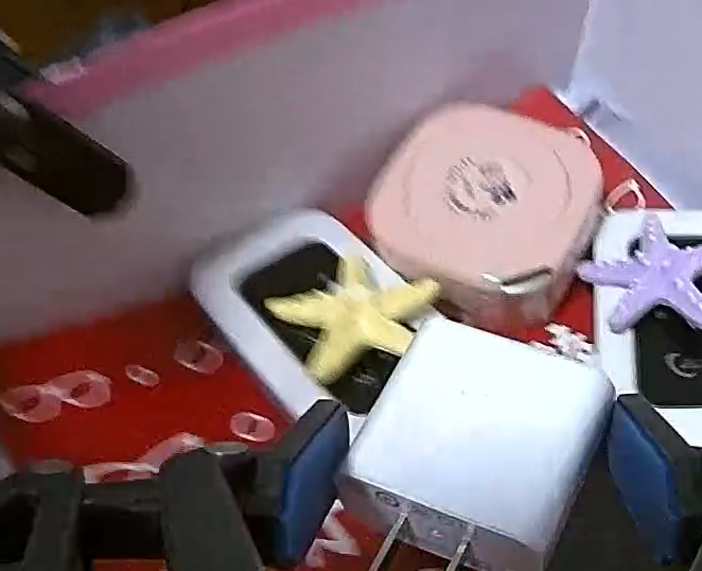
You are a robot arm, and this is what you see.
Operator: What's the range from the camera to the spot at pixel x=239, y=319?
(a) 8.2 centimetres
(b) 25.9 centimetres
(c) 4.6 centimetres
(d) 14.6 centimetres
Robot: (b)
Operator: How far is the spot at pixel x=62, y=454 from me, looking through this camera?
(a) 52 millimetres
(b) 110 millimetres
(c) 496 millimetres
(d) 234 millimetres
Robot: (d)
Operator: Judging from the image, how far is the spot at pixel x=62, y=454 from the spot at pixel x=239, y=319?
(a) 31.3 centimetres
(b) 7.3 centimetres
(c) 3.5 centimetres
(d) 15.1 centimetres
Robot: (b)
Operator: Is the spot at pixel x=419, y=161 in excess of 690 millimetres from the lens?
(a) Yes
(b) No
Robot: (b)
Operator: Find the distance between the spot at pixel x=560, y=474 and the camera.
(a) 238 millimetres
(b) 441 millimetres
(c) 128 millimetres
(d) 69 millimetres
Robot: (c)
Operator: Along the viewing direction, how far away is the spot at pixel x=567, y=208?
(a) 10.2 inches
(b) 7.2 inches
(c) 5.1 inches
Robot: (a)
